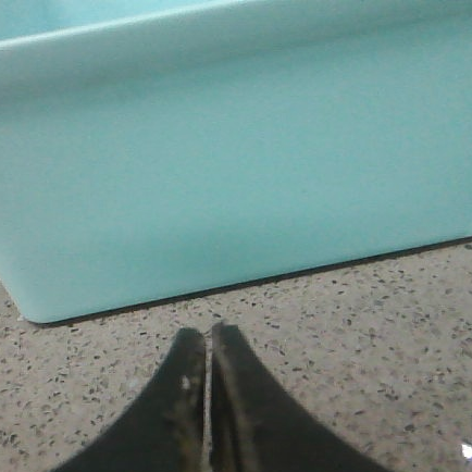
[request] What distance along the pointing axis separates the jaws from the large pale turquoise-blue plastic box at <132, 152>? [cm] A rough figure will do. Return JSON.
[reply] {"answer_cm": 6}
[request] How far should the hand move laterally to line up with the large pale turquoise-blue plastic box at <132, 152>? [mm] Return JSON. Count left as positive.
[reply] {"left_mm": 20}
